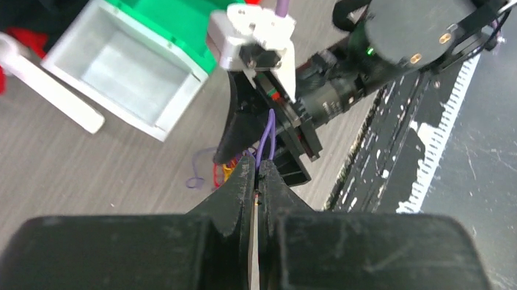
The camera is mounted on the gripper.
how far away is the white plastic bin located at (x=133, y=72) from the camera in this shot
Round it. Depth: 0.50 m.
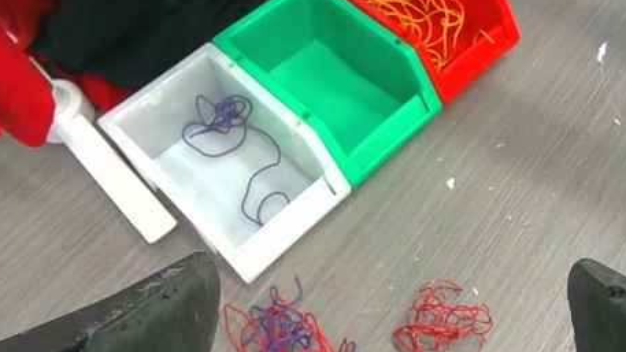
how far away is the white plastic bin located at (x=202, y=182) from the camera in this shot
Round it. Depth: 0.55 m.
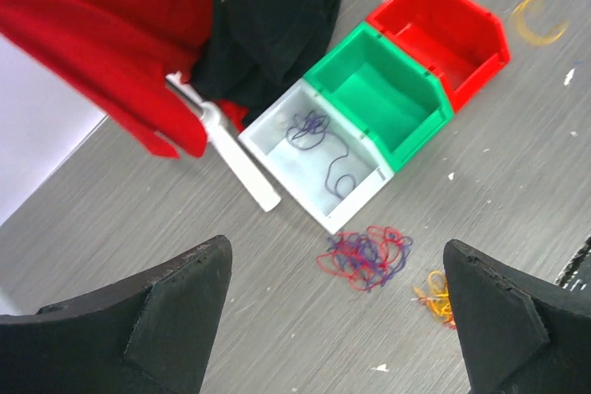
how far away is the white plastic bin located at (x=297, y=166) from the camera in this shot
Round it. Depth: 0.54 m.
